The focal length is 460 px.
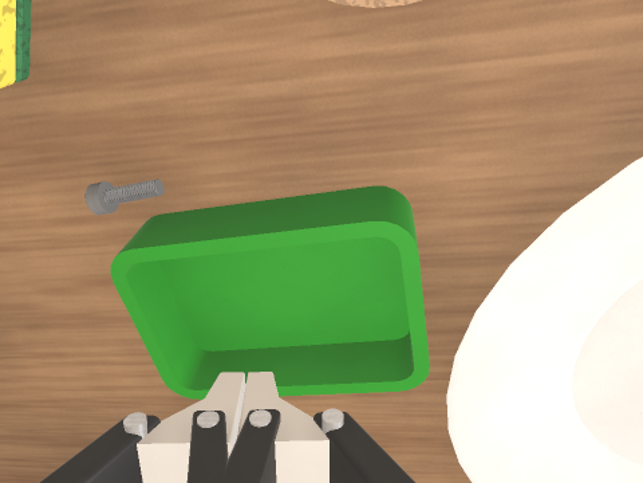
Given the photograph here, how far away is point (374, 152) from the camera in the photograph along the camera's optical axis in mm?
152

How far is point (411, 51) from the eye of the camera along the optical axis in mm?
135

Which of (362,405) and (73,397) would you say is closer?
(362,405)

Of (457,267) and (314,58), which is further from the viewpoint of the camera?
(457,267)

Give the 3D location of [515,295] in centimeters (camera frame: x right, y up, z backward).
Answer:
(6.3, -1.8, -15.2)

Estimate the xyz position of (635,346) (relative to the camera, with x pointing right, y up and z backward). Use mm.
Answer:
(118, -39, -177)

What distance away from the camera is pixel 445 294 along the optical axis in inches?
7.01

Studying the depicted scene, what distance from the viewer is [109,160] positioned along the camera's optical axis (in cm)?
16.3

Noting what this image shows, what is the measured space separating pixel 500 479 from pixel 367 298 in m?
0.104

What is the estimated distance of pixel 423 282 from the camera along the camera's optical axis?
0.578 feet

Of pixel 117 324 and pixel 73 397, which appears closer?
pixel 117 324

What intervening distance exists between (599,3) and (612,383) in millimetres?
141

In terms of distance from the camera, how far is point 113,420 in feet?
0.795

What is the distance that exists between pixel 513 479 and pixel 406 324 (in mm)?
90

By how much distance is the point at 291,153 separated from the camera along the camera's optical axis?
0.155 m

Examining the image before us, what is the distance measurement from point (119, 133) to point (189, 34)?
0.043 metres

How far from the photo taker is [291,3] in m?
0.131
